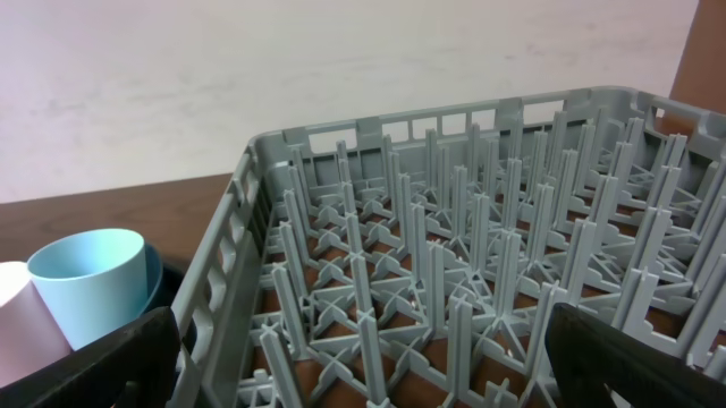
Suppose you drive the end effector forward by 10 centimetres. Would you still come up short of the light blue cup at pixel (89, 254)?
Yes.
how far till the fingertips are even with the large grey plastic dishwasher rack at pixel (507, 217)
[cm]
26.1 centimetres.
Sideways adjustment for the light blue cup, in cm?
Left by 23.0 centimetres.
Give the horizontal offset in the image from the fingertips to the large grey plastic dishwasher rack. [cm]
Right by 14.8 centimetres.
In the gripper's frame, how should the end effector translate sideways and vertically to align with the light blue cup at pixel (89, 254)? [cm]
Left by 23.0 centimetres, down by 9.6 centimetres.
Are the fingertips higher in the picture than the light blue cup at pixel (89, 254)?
No.
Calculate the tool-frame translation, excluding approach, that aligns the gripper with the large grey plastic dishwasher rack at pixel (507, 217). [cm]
Right by 14.8 centimetres, down by 9.7 centimetres.
